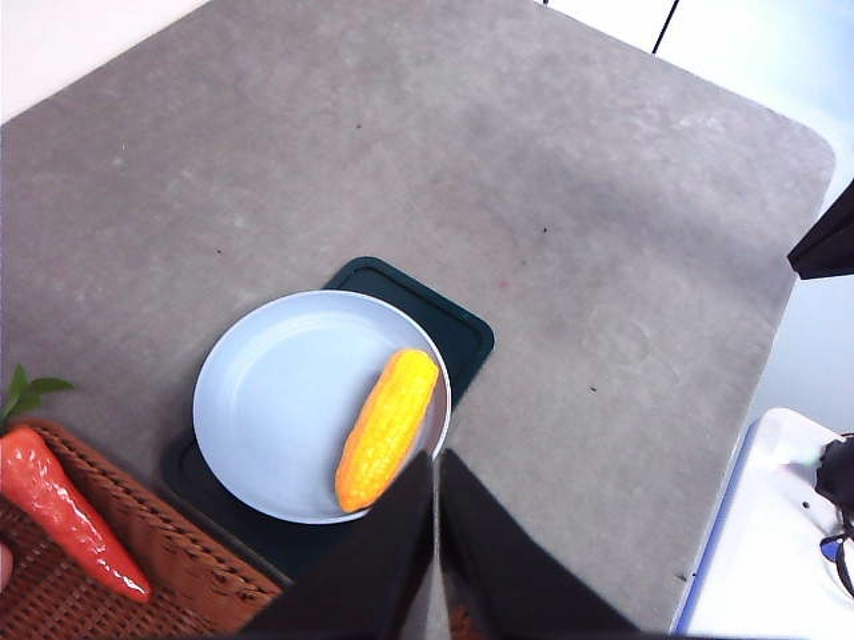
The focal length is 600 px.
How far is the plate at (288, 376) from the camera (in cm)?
48.9
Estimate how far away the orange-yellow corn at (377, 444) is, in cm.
48.1
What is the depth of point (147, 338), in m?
0.535
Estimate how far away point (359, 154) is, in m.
0.689
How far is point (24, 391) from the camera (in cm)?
41.0
